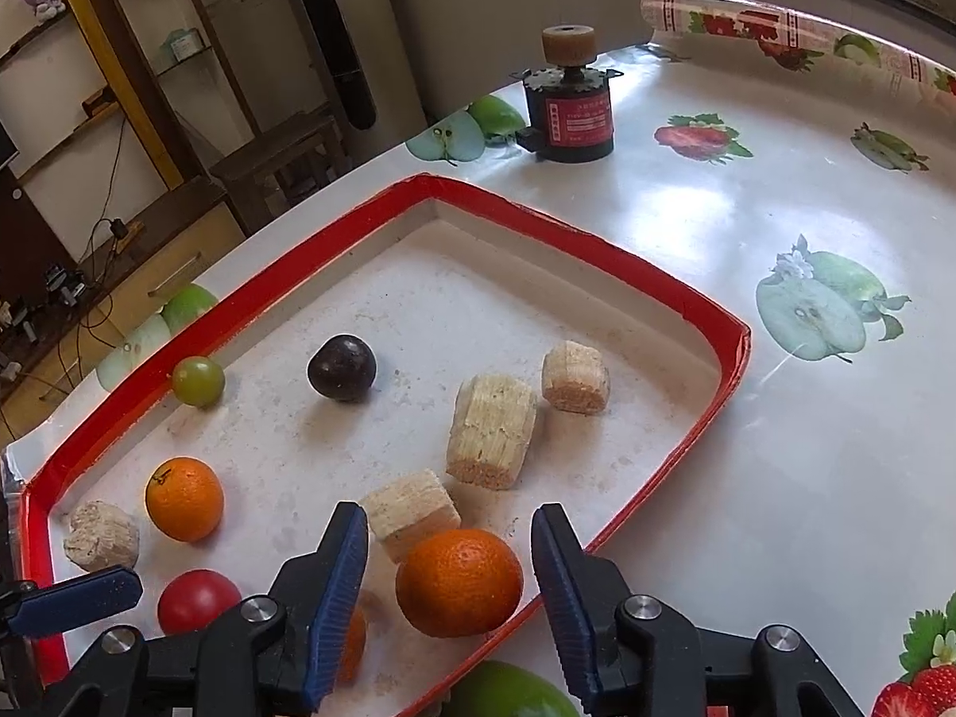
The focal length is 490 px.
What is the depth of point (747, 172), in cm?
25.5
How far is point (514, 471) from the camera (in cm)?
15.8
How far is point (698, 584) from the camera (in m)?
0.14
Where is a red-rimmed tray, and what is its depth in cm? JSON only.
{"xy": [457, 281], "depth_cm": 24.1}
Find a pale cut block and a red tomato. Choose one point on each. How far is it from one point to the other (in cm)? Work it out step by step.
Pale cut block: pixel (497, 407), depth ≈ 16.1 cm
Red tomato: pixel (201, 594), depth ≈ 14.2 cm
Difference across the image ≈ 11.9 cm
Depth difference = 16.1 − 14.2 = 1.9 cm
Total distance = √(difference across the image² + depth difference²) = √(11.9² + 1.9²) = 12.1 cm
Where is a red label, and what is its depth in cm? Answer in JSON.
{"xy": [576, 120], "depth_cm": 27.1}
